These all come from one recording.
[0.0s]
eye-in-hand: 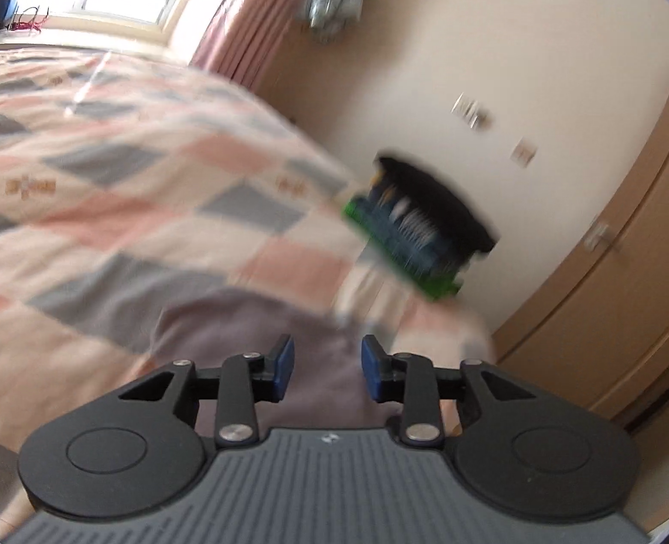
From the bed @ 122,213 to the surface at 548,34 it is 196.1 centimetres.
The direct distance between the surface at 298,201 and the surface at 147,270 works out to 35.9 centimetres.
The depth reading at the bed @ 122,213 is 34.8 centimetres.
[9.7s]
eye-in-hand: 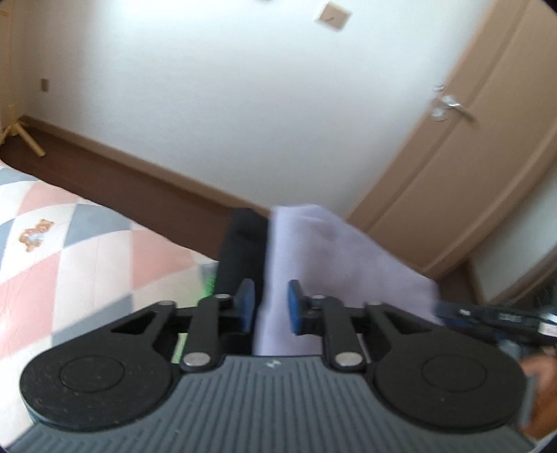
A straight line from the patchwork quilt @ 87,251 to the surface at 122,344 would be 36.4 centimetres long.
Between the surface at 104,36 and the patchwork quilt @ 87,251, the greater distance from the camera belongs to the surface at 104,36.
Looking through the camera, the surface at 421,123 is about 78.7 centimetres away.
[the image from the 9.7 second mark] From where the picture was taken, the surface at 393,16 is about 60.3 centimetres away.
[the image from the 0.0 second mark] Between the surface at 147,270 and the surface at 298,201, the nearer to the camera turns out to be the surface at 147,270.
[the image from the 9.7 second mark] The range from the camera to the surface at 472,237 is 106.5 centimetres.
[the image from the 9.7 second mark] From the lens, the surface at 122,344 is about 6.1 centimetres away.
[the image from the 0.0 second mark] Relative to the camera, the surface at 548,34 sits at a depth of 102.1 centimetres.
